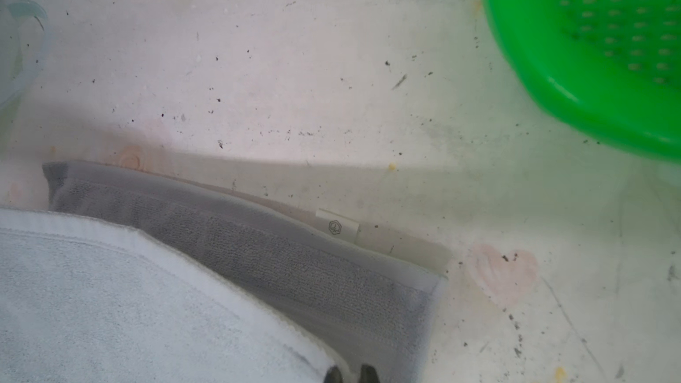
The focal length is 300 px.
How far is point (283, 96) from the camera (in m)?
0.205
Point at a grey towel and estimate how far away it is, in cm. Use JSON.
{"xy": [108, 355], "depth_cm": 17.7}
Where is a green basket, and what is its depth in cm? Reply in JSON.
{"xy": [637, 26], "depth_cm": 15.2}
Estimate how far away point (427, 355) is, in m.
0.180
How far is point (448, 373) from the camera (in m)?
0.177
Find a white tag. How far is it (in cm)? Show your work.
Location: (331, 223)
Endpoints: (316, 218), (357, 233)
Span in the image = sqrt((357 - 316)**2 + (233 - 218)**2) = 44 px
Physical span ~ 2.9 cm
Depth = focal length * physical span / span in the image = 300 * 2.9 / 44 = 19.8 cm
